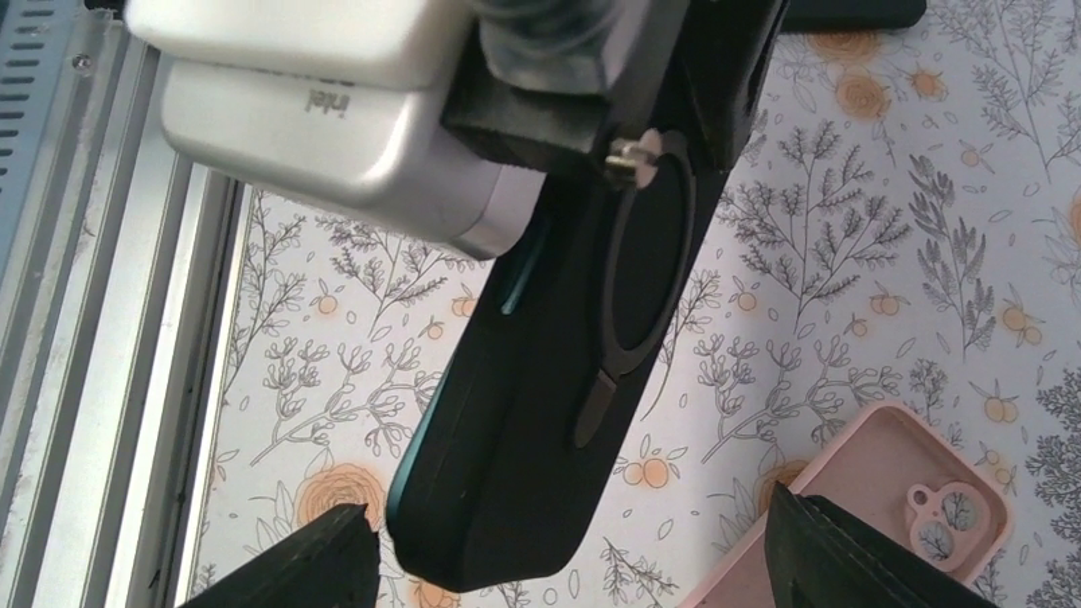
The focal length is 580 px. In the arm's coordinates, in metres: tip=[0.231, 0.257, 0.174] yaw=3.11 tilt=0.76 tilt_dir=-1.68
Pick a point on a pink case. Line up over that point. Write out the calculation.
Pink case: pixel (889, 471)
Going straight down, the gripper lands at: (575, 528)
Gap right in the picture ~ 0.144 m
Gap up in the picture ~ 0.021 m
Picture right, in the arm's axes = (cos(yaw), sin(yaw)) = (cos(3.11), sin(3.11)) = (-1.000, 0.032)
Picture up, in the arm's axes = (-sin(yaw), cos(yaw)) = (-0.032, -1.000)
Move = gap right * picture right + gap up * picture up = 0.144 * (-1.000, 0.032) + 0.021 * (-0.032, -1.000) = (-0.145, -0.016) m
Goal = tip + move = (0.231, 0.257) + (-0.145, -0.016) = (0.086, 0.241) m
Length of the move = sqrt((-0.145)**2 + (-0.016)**2) = 0.146 m
Lined up already (within 0.02 m)? 0.146 >= 0.02, so no
